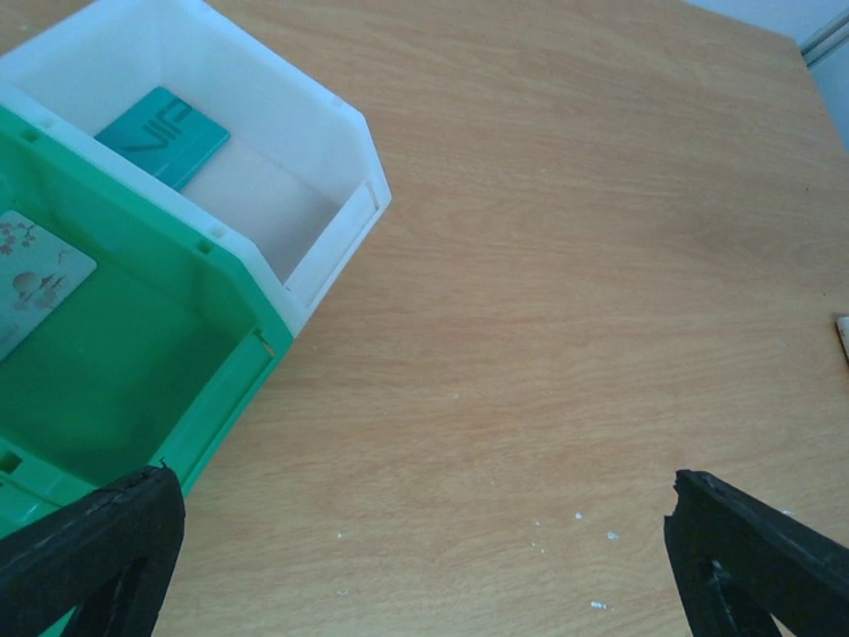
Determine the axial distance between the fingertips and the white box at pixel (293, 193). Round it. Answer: 11 in more.
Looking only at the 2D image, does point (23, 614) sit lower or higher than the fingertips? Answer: In the 2D image, point (23, 614) appears lower than the fingertips.
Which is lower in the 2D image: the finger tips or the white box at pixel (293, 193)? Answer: The finger tips are lower in the 2D image.
